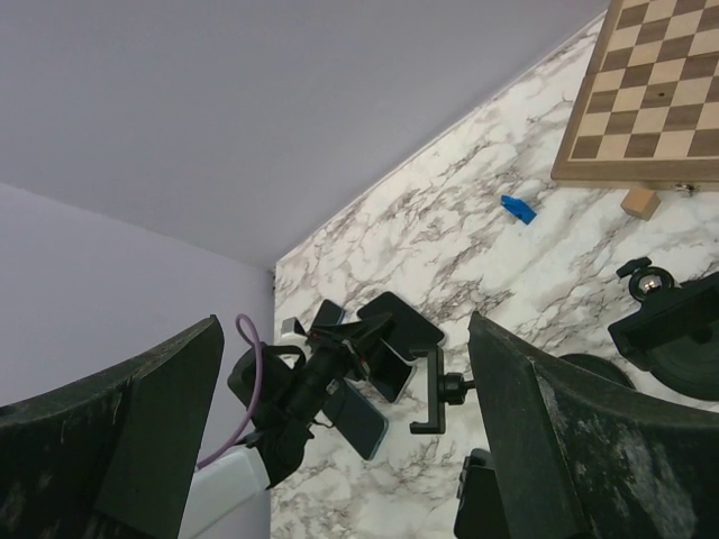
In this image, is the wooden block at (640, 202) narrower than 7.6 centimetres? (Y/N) Y.
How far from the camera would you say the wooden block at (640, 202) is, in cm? 46.1 centimetres.
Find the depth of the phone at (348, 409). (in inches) 28.1 inches.
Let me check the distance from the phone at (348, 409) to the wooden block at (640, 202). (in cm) 50.1 centimetres.
